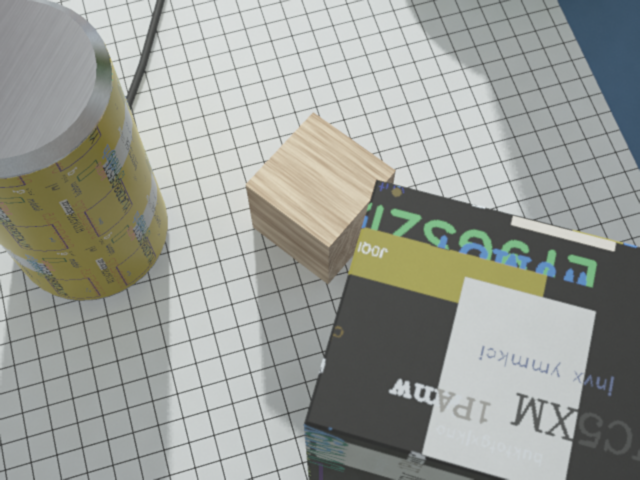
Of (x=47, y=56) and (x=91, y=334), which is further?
(x=91, y=334)

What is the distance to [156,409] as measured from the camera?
14.40 inches

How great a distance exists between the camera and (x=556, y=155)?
41.0 centimetres

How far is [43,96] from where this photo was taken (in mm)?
280

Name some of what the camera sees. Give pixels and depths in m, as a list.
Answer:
- can (71, 159): 0.281 m

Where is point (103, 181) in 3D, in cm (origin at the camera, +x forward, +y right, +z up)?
(30.5, -7.2, 2.0)

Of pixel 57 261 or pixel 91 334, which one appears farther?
pixel 91 334

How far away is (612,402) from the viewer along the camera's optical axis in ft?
0.69

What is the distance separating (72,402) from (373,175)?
15.1cm

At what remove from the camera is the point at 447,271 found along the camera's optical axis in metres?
0.22

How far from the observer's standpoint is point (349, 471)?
0.25 meters

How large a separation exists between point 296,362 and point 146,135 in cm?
12.6

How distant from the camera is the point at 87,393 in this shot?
1.208ft

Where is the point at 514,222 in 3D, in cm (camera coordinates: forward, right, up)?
(22.6, 4.8, 0.4)

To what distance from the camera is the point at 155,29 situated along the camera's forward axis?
0.43 meters

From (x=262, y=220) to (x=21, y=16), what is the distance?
12.9cm

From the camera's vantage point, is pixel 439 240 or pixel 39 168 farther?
pixel 39 168

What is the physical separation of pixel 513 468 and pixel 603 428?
2.3 centimetres
